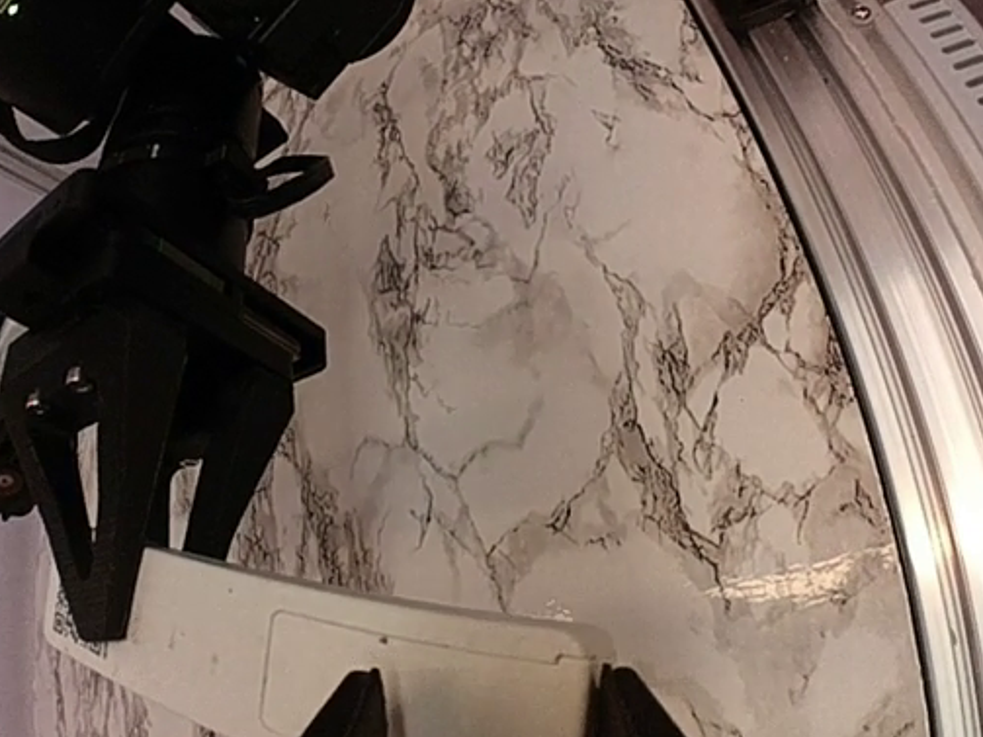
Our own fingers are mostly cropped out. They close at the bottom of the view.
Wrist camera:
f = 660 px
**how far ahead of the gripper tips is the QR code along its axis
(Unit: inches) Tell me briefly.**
Something like 1.4in.

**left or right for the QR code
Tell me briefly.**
Left.

